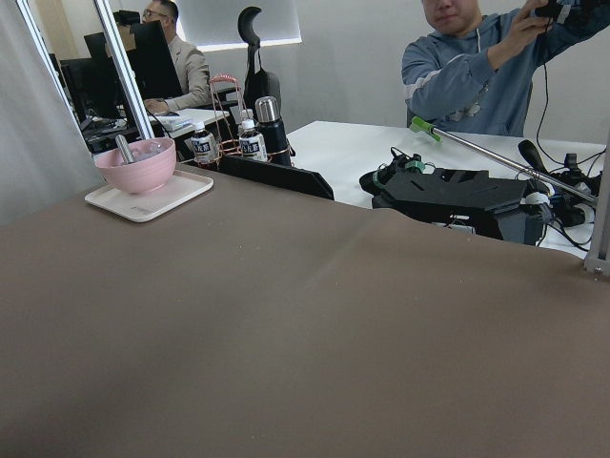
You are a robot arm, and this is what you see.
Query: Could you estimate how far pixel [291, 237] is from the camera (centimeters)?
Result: It's 79.4 centimeters away.
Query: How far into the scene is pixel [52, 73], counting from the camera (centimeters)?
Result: Looks like 166.0 centimeters.
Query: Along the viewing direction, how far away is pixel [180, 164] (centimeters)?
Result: Maybe 126.4 centimeters.
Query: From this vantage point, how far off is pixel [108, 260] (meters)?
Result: 0.836 meters.
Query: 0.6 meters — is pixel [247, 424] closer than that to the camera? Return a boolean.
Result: true
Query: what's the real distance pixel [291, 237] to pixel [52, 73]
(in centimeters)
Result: About 140.4 centimeters apart.
